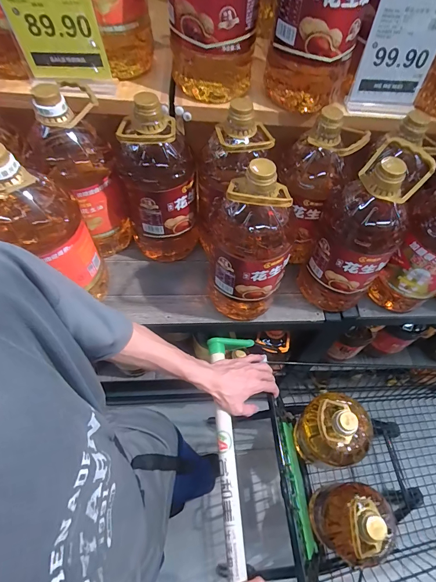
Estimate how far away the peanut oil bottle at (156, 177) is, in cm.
67.7
